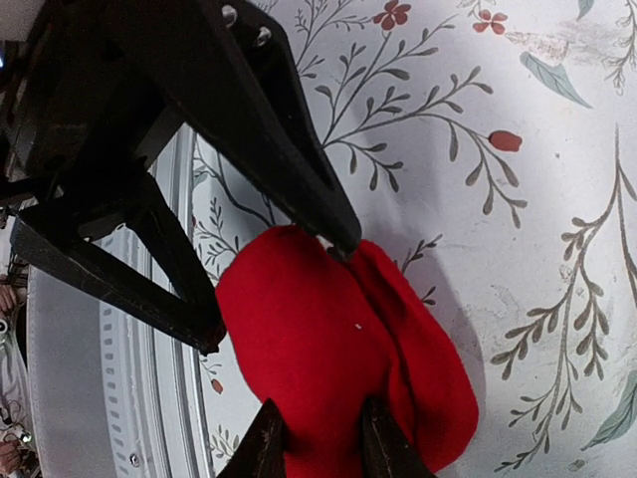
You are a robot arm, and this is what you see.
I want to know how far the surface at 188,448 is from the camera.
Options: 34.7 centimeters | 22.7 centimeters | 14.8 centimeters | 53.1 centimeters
14.8 centimeters
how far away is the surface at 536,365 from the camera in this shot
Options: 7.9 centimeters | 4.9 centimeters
7.9 centimeters
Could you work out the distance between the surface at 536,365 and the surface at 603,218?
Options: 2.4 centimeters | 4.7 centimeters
4.7 centimeters
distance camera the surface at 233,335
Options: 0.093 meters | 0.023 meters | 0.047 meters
0.093 meters
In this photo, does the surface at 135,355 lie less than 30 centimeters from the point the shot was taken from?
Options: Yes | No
Yes
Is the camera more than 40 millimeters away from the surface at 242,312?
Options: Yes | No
Yes
